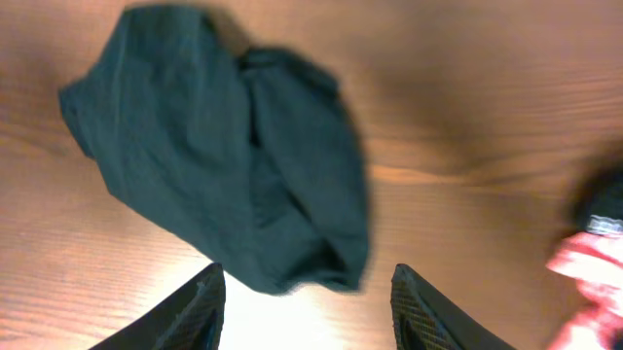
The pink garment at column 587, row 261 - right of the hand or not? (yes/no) yes
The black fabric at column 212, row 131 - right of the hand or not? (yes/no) no
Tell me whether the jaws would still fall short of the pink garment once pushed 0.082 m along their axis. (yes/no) yes
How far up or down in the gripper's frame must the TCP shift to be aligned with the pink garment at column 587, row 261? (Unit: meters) 0.129 m down
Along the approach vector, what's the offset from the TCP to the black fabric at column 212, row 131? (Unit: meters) 0.226 m
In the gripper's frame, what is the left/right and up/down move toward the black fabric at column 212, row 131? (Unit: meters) 0.096 m left, 0.020 m down
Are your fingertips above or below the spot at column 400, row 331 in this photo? above
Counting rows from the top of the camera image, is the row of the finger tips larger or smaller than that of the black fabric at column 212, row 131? larger
